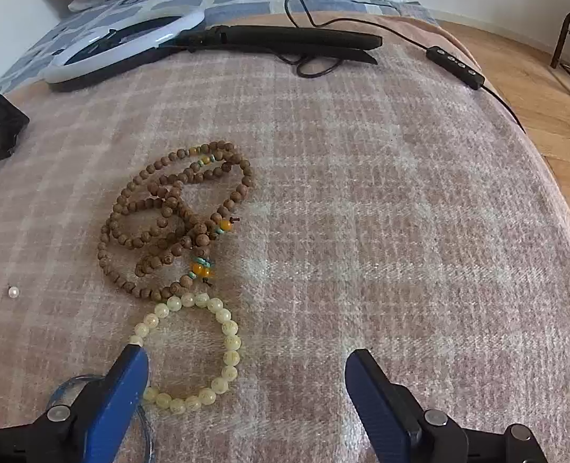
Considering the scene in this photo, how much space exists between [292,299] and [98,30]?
58.2 centimetres

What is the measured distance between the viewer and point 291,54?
1.020 feet

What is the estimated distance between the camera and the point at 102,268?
0.584 ft

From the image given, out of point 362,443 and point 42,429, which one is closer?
point 42,429

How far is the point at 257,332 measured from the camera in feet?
0.50

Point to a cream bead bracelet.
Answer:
(196, 354)

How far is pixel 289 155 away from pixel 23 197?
0.24 meters

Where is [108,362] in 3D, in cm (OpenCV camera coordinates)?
(-9.4, 7.0, 14.6)

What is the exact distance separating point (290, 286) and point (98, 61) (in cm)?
35.4

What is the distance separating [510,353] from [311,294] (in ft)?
0.39

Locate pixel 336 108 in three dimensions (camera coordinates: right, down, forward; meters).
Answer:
(0.043, -0.100, 0.251)

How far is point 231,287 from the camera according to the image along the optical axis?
168mm

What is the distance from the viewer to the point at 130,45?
315 mm

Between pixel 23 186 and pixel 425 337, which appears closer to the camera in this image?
pixel 425 337

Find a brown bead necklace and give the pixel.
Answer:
(177,225)

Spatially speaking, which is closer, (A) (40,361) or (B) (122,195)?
(A) (40,361)

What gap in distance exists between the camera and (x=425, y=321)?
15.2 centimetres

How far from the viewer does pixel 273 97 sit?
0.27 m

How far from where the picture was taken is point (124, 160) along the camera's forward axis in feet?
0.77

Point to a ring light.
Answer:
(127, 45)
